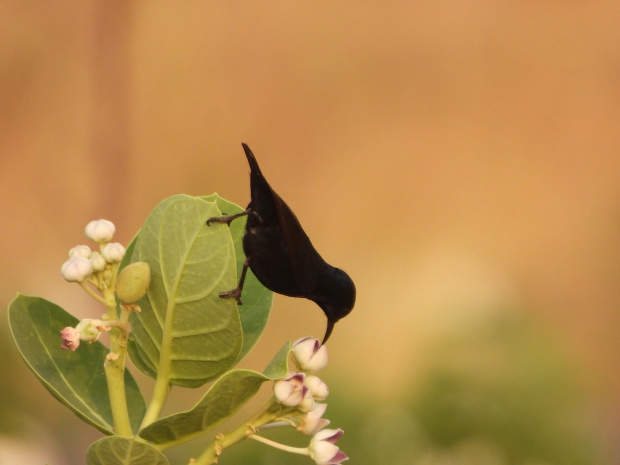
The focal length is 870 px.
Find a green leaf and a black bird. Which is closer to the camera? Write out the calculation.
Green leaf: pixel (185, 295), depth ≈ 34.3 cm
Black bird: pixel (286, 253), depth ≈ 42.5 cm
Depths: 34.3 < 42.5
Closer: green leaf
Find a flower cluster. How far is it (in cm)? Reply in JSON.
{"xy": [102, 281], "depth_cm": 35.5}
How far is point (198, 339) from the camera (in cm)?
34.8
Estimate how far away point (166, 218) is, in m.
0.345
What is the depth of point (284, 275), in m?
0.424
